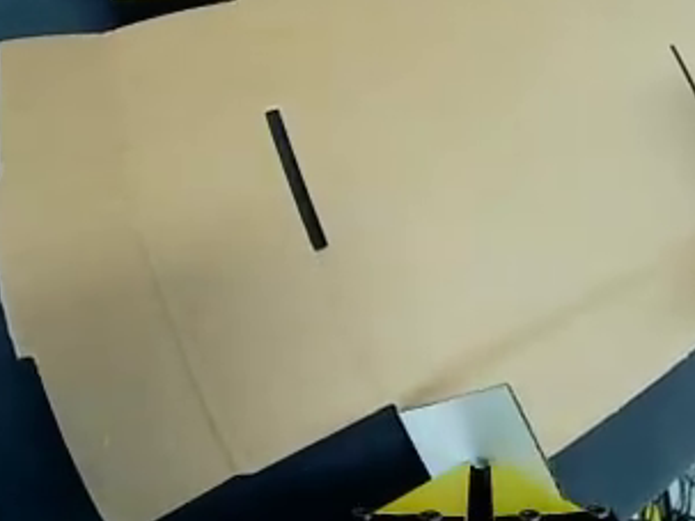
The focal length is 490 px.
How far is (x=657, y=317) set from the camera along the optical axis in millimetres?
147

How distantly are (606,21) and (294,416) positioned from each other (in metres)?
0.20

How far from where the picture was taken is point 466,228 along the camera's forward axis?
141 millimetres

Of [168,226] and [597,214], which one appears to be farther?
[597,214]

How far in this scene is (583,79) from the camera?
162mm

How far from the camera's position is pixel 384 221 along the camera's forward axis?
137 mm

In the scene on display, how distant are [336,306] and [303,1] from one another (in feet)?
0.33

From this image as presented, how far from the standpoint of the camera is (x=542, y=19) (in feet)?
0.54

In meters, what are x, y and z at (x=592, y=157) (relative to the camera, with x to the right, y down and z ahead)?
(0.086, -0.039, 0.155)

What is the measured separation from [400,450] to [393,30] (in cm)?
13.1

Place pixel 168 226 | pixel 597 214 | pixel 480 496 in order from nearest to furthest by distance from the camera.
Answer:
pixel 480 496 < pixel 168 226 < pixel 597 214

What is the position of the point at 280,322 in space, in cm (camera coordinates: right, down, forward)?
(-1.8, 1.6, 12.6)

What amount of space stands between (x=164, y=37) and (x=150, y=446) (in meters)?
0.12

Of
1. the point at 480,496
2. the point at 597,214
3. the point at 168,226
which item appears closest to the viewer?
the point at 480,496

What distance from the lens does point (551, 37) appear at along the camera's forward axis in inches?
6.41

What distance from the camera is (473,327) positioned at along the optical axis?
5.32 inches

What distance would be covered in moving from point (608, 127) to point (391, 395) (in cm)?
12.7

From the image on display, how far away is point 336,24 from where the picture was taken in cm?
14.7

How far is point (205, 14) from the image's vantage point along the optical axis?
0.14 m

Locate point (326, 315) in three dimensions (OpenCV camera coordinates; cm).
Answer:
(-0.6, 1.4, 12.9)

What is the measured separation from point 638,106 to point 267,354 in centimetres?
16.8

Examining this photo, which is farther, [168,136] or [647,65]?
[647,65]
